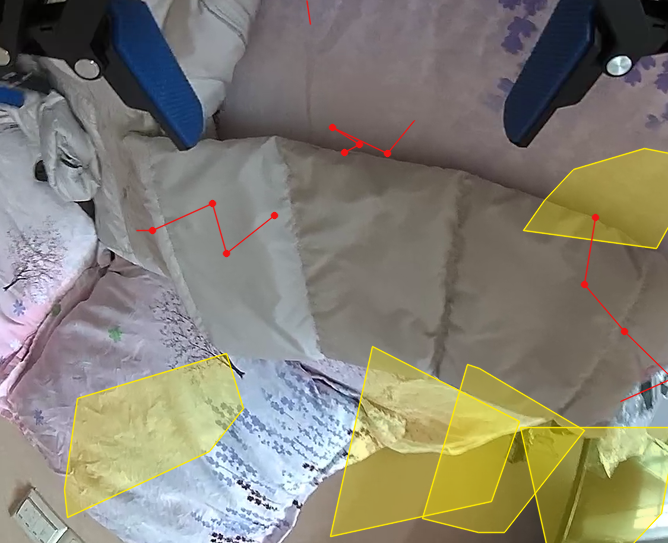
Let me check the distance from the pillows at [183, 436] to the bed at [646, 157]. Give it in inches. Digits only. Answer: 18.8
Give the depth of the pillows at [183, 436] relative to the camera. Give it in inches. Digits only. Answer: 14.8
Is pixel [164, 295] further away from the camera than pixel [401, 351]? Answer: Yes
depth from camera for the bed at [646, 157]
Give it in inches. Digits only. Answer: 4.2
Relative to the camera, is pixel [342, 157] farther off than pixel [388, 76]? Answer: Yes
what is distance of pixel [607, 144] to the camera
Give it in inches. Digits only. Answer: 4.5
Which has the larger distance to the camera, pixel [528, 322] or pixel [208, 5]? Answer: pixel [528, 322]
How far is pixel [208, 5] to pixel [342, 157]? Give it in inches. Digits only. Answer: 4.0
